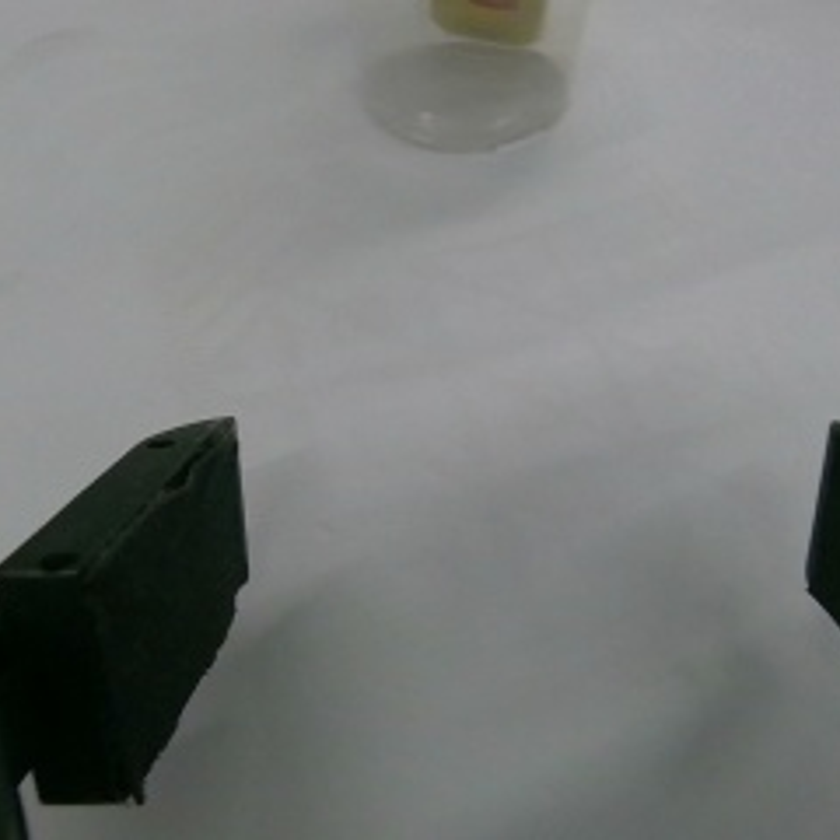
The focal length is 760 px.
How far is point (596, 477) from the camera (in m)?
0.128
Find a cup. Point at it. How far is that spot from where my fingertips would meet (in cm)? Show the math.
Where the fingertips would meet: at (520, 471), depth ≈ 11.4 cm
Cup: at (467, 71), depth ≈ 18.7 cm
Ahead = object depth − fingertip depth = 18.7 − 11.4 = 7.3 cm
Right of the fingertips ≈ -0.7 cm
Down from the fingertips ≈ -9.4 cm
Straight-line distance = √(ahead² + right² + down²) = √(7.3² + (-0.7)² + (-9.4)²) = 11.9 cm
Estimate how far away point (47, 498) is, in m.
0.124
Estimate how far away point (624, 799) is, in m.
0.101
